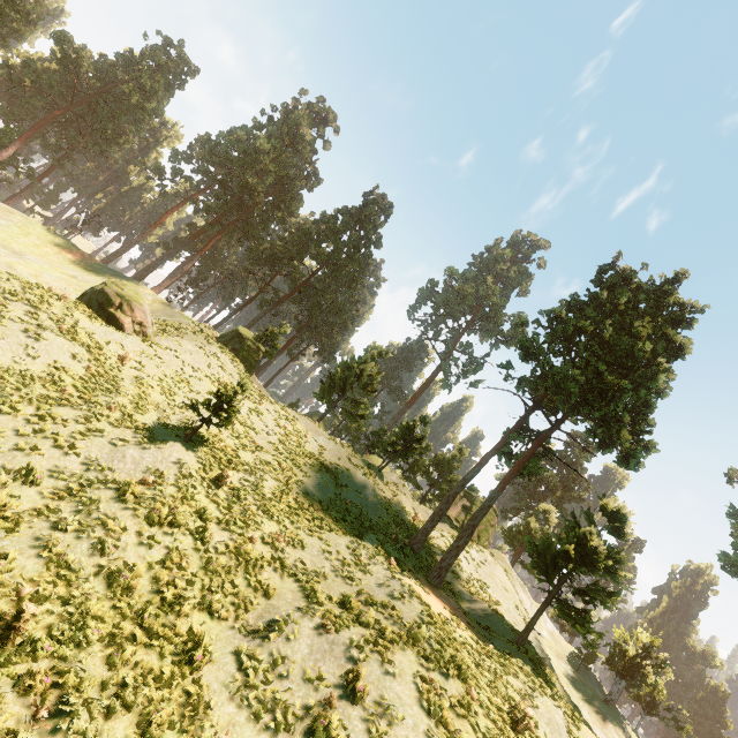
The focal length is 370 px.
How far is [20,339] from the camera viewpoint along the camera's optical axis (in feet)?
49.3

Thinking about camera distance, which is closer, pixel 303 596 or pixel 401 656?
pixel 401 656

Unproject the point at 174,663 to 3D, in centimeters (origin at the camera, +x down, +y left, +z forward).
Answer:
(639, 422, 801)

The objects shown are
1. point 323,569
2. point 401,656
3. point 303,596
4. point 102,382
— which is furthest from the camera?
point 102,382

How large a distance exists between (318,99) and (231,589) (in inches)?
2704

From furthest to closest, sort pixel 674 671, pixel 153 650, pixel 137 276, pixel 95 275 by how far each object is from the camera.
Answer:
1. pixel 674 671
2. pixel 137 276
3. pixel 95 275
4. pixel 153 650

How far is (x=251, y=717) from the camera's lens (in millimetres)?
7719

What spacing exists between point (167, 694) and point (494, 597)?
24668mm

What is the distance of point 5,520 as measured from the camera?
9.27 m

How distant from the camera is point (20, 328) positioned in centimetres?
1566

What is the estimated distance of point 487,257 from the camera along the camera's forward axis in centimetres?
7300

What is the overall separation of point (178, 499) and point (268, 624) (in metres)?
5.16

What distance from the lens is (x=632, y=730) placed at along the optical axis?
113ft

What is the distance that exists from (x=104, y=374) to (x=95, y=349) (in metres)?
1.67

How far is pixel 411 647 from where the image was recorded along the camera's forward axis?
11.2 meters

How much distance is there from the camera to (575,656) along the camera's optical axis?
116 feet

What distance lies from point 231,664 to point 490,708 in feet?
26.7

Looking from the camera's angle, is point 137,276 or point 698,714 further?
point 698,714

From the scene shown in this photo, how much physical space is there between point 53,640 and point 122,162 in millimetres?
91066

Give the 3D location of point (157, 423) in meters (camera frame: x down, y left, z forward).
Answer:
(2.50, 9.64, 16.81)

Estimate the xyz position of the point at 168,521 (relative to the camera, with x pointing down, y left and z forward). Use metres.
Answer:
(4.78, 6.26, 11.55)

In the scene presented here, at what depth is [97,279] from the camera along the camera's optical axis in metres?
40.7

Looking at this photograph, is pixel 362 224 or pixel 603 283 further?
pixel 362 224
